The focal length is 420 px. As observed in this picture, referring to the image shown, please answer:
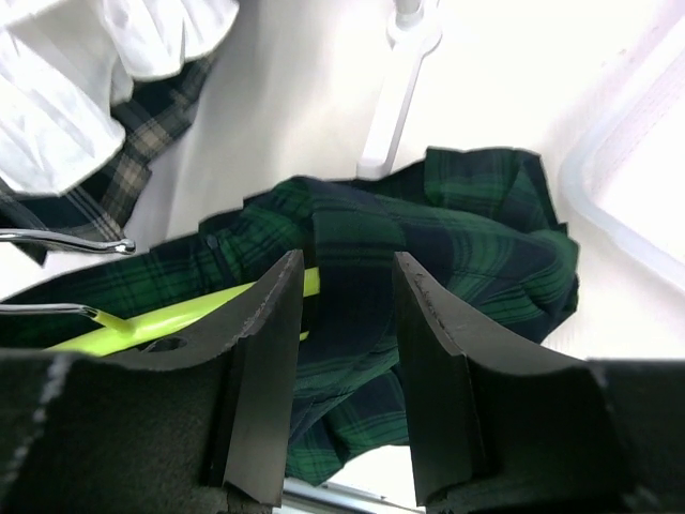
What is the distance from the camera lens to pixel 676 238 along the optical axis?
0.377 meters

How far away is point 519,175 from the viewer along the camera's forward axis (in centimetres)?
36.0

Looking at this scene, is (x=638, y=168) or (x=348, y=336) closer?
(x=348, y=336)

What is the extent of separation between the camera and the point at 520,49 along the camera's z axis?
1.633 feet

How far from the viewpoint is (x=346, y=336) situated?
6.27 inches

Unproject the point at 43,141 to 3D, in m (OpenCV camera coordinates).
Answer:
(-0.175, -0.052, 0.234)

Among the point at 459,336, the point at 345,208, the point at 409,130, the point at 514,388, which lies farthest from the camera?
the point at 409,130

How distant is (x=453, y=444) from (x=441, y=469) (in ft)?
0.043

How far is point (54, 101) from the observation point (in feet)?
0.757

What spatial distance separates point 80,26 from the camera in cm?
28.2

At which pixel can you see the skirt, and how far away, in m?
[471,246], 0.186 m

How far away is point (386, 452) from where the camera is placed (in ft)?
1.263

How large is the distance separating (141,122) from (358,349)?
1.413ft

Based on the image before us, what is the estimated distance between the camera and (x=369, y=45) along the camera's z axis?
1.699ft

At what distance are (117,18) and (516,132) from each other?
0.397 m

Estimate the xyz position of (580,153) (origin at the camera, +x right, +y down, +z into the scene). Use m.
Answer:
(0.244, -0.083, 0.420)

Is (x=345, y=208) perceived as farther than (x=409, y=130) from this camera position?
No

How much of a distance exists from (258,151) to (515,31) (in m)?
0.351
